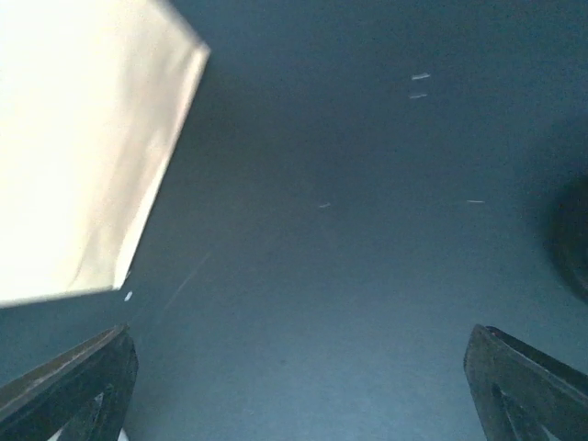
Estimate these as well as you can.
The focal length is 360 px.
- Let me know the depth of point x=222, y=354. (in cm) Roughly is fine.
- 28 centimeters
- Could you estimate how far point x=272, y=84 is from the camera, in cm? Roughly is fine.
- 28 centimeters
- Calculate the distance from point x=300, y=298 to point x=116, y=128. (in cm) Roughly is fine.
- 18 centimeters
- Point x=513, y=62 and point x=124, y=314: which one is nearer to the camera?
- point x=513, y=62
